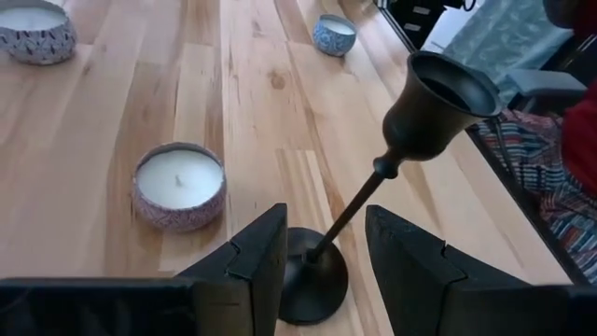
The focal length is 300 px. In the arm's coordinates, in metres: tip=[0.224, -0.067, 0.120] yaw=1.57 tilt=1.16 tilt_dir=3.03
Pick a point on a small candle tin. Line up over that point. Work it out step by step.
Small candle tin: pixel (183, 219)
Spot straight below the gripper: (268, 332)
Gap right in the picture ≈ -0.066 m
Gap up in the picture ≈ 0.053 m
Picture right, in the arm's axes = (cos(yaw), sin(yaw)) = (cos(1.57), sin(1.57)) = (0.001, 1.000)
Picture up, in the arm's axes = (-sin(yaw), cos(yaw)) = (-1.000, 0.001)
Move = gap right × picture right + gap up × picture up = -0.066 × (0.001, 1.000) + 0.053 × (-1.000, 0.001) = (-0.053, -0.066) m
Goal = tip + move = (0.224, -0.067) + (-0.053, -0.066) = (0.171, -0.133) m
Distance to move = √((-0.053)² + (-0.066)²) = 0.085 m
Already lined up (within 0.02 m)? 0.085 ≥ 0.02, so no
